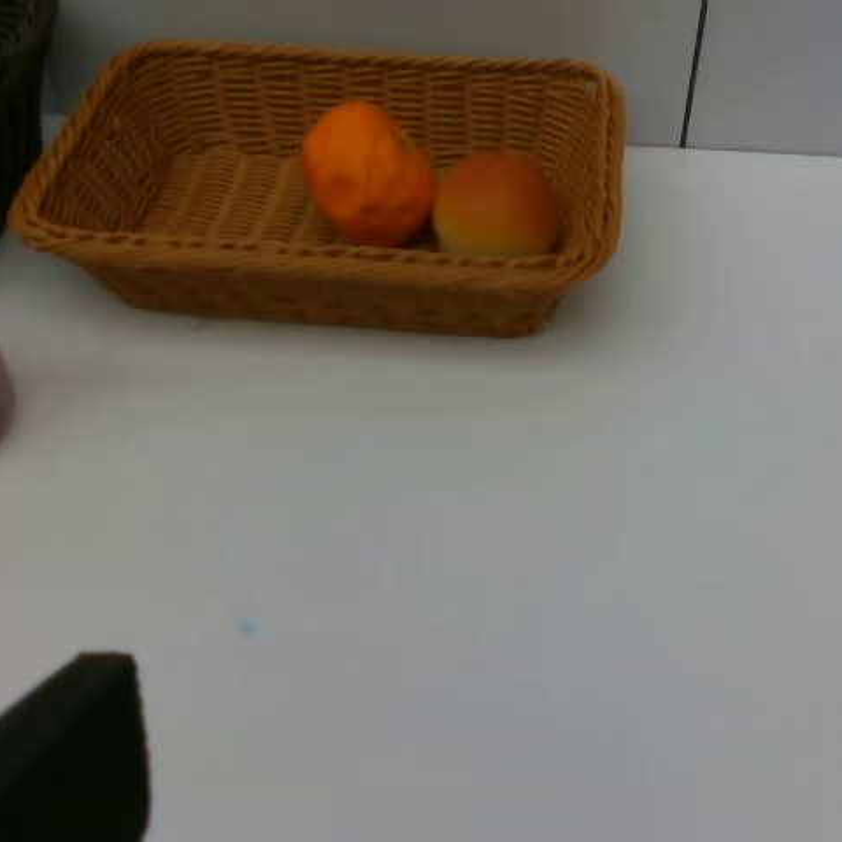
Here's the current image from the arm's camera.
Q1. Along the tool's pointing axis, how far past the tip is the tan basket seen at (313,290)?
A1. approx. 40.3 cm

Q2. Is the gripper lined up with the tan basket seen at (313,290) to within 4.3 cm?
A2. no

